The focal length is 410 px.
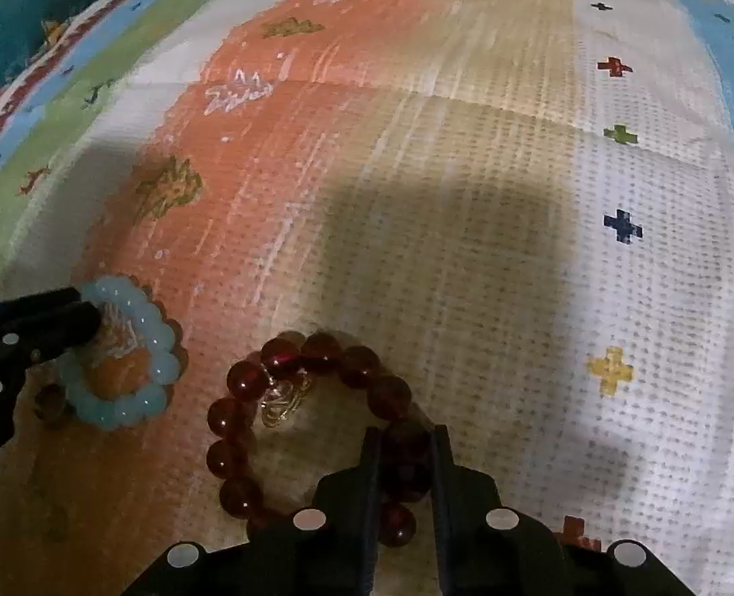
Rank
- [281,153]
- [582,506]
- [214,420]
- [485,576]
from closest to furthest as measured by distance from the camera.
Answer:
[485,576] < [582,506] < [214,420] < [281,153]

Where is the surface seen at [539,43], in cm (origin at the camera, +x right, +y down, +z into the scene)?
(9.3, -15.1, 19.0)

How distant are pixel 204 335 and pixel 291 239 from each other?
46mm

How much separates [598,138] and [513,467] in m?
0.144

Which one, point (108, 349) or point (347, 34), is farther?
point (347, 34)

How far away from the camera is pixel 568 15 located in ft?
0.677

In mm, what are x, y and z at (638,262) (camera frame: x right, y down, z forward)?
(98, -16, 126)

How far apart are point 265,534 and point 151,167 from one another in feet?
0.596

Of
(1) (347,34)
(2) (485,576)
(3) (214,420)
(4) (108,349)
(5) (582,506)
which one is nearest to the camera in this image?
(2) (485,576)

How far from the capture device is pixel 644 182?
0.460ft

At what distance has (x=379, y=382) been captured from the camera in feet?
0.390

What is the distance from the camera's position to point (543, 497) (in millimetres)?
101

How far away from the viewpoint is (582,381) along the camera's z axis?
0.372 ft

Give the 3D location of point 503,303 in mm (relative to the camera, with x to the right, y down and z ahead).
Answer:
(44, 1, 128)

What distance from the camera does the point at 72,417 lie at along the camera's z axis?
0.429 feet

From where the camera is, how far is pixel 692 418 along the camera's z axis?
101 millimetres

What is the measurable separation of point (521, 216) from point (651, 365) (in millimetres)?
70

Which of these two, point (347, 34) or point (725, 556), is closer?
point (725, 556)

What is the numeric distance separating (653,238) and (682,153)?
63mm

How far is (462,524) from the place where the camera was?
0.238 feet

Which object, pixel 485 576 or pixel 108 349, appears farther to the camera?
pixel 108 349

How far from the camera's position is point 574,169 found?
14.7cm
